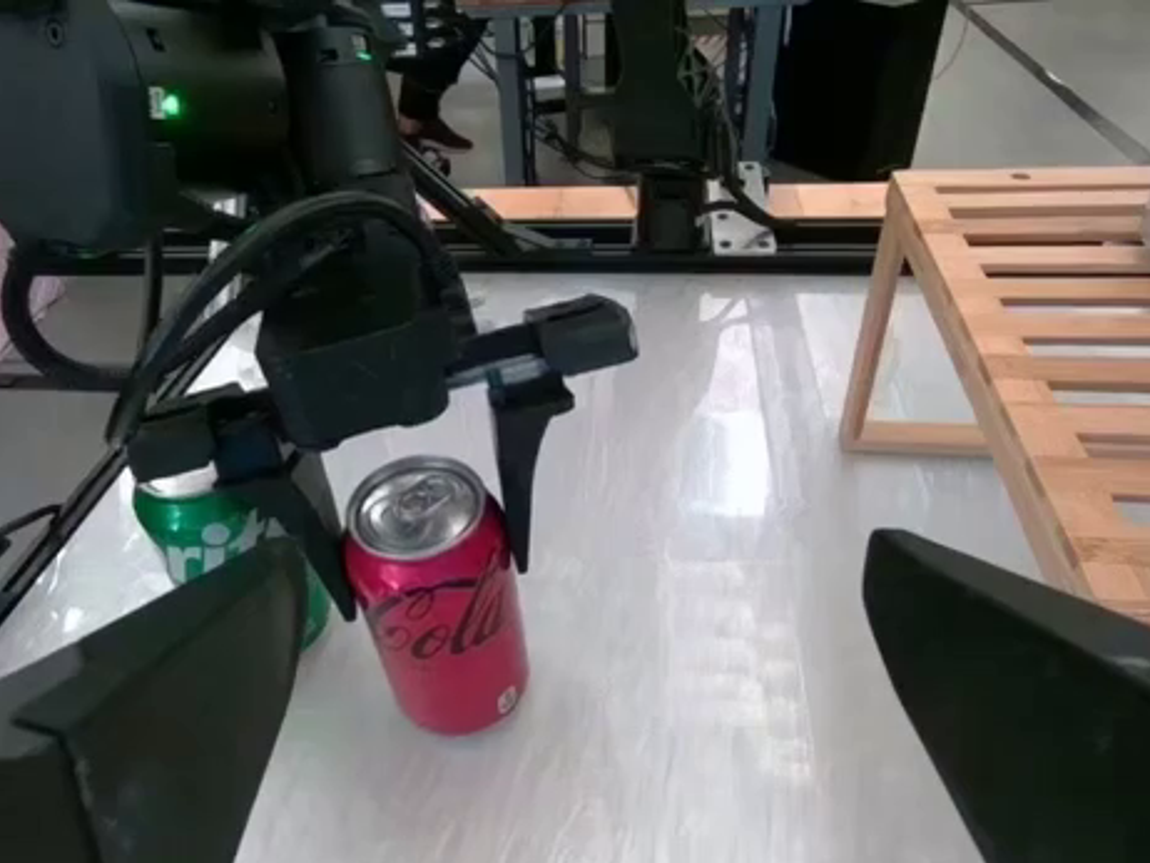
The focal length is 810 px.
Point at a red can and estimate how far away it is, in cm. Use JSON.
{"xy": [429, 563], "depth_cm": 28.7}
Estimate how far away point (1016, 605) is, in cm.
8.0
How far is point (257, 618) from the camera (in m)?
0.09
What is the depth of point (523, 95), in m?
2.22
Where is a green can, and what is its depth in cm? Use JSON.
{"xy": [202, 526], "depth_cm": 33.6}
